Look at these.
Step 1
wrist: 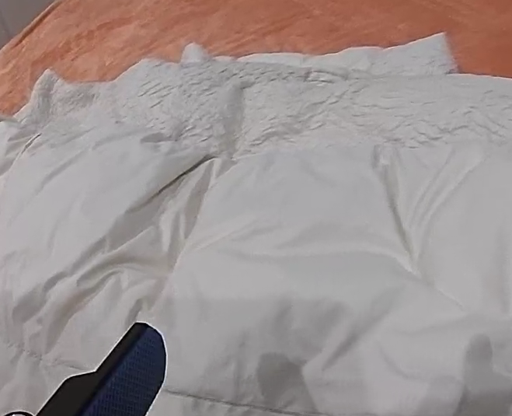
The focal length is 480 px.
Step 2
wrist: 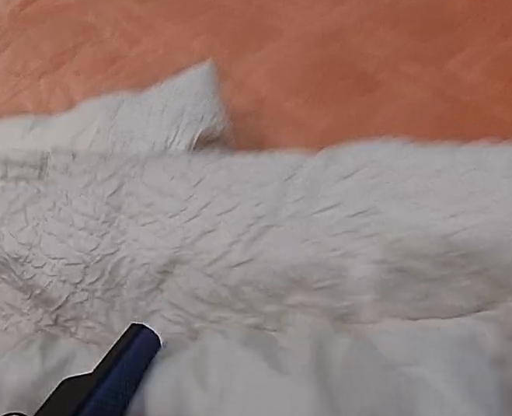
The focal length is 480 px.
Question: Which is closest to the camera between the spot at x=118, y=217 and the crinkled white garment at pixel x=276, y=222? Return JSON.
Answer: {"result": "crinkled white garment at pixel x=276, y=222"}

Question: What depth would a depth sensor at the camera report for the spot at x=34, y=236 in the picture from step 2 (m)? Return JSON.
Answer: {"result_m": 0.157}

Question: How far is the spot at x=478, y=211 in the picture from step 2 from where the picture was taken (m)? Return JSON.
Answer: {"result_m": 0.115}

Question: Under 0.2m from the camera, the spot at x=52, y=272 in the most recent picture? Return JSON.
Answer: {"result": true}

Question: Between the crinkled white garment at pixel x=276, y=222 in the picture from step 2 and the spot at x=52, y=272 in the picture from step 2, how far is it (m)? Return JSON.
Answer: {"result_m": 0.076}

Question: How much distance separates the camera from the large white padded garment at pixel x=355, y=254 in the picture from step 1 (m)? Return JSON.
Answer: {"result_m": 0.180}

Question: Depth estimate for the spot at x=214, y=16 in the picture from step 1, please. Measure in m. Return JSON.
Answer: {"result_m": 0.553}

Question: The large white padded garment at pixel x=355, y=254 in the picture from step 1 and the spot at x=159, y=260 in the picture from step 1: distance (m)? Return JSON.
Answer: {"result_m": 0.088}

